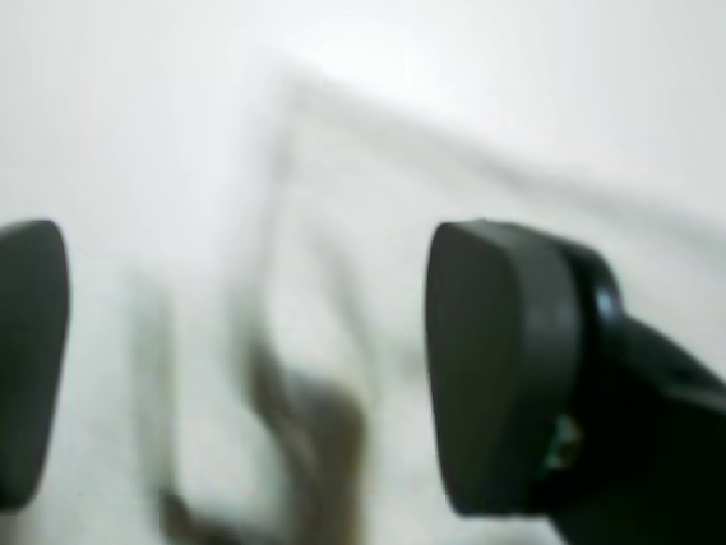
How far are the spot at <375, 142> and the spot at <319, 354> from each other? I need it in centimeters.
6.5 cm
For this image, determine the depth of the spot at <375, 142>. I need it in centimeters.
21.0 cm
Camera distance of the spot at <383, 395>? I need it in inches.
7.7 in
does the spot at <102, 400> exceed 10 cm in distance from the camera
Yes
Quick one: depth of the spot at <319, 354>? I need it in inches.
7.7 in
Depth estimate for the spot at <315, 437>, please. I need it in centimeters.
19.1 cm
